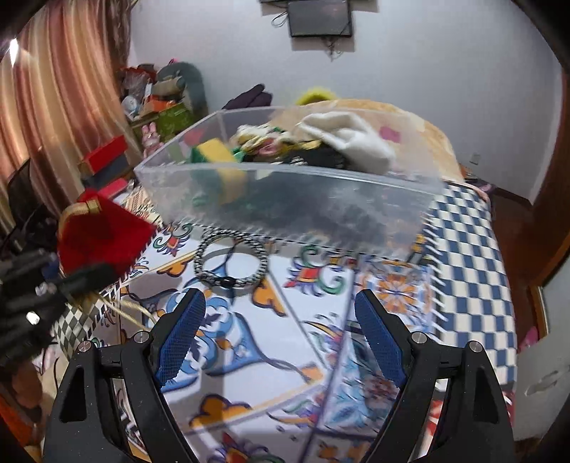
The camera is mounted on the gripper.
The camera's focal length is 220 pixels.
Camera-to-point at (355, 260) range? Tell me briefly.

That's 0.165 m.

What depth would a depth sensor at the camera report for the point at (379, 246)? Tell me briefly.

0.154 m.

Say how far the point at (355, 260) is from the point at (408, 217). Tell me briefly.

Looks like 0.057 m.

